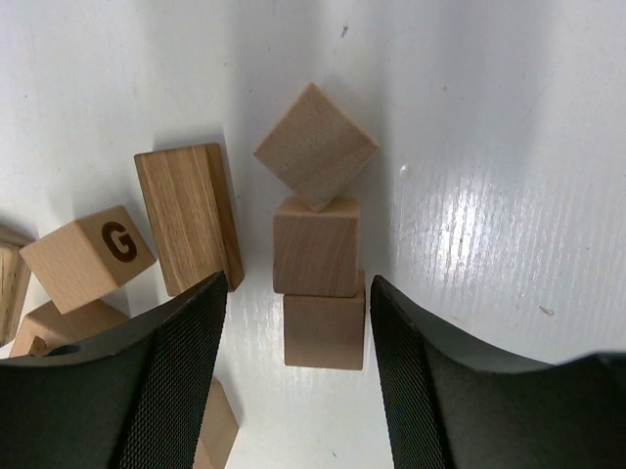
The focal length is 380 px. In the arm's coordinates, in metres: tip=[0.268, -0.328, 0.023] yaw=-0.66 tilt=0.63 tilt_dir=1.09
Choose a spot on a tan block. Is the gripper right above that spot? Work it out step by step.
Tan block: at (316, 244)
Where the gripper would land: (296, 282)
Gap right in the image ≈ 0.009 m
Gap up in the image ≈ 0.020 m
Image right, in the arm's axes = (cos(yaw), sin(yaw)) = (cos(-0.66), sin(-0.66)) = (0.790, -0.613)
Image up, in the arm's axes = (-sin(yaw), cos(yaw)) = (0.613, 0.790)
Move = gap right × image right + gap up × image up = 0.009 × (0.790, -0.613) + 0.020 × (0.613, 0.790) = (0.019, 0.010) m
Target = tip + move = (0.268, -0.328) + (0.019, 0.010) = (0.287, -0.318) m
Distance to move = √(0.019² + 0.010²) = 0.021 m
Lined up (within 0.02 m)? 0.021 ≥ 0.02, so no
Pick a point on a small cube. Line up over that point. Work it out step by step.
Small cube: at (85, 259)
Where the gripper would land: (296, 282)
Gap right in the image ≈ -0.079 m
Gap up in the image ≈ 0.010 m
Image right, in the arm's axes = (cos(yaw), sin(yaw)) = (cos(-0.66), sin(-0.66)) = (0.790, -0.613)
Image up, in the arm's axes = (-sin(yaw), cos(yaw)) = (0.613, 0.790)
Move = gap right × image right + gap up × image up = -0.079 × (0.790, -0.613) + 0.010 × (0.613, 0.790) = (-0.056, 0.056) m
Target = tip + move = (0.268, -0.328) + (-0.056, 0.056) = (0.212, -0.272) m
Distance to move = √((-0.056)² + 0.056²) = 0.079 m
Lined up before moving (within 0.02 m)? 0.079 ≥ 0.02, so no
